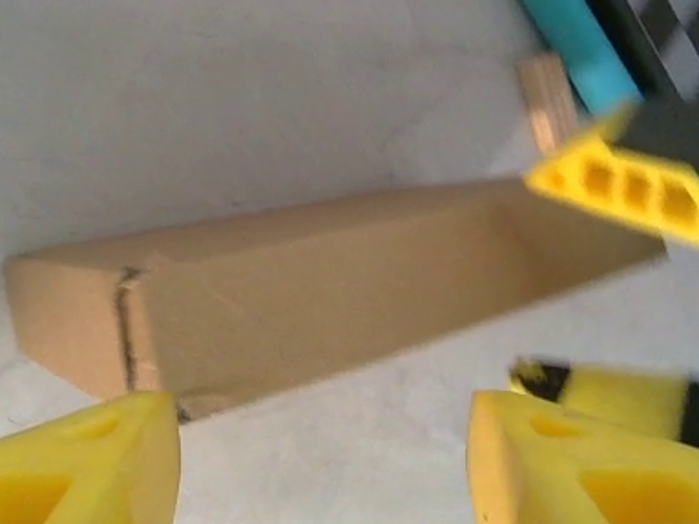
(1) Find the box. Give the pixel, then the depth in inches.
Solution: (x=292, y=285), 7 inches
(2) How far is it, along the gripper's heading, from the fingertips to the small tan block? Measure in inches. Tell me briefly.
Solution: 14 inches from the fingertips.
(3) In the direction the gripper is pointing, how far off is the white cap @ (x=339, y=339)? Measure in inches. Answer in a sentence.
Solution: I can't tell, because I don't see any white cap.
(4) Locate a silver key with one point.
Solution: There isn't a silver key in this view.
